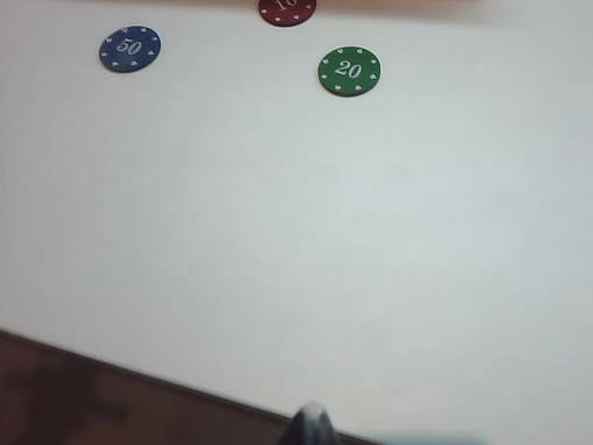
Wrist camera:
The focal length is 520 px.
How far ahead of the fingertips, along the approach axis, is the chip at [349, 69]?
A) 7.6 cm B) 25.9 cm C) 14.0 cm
B)
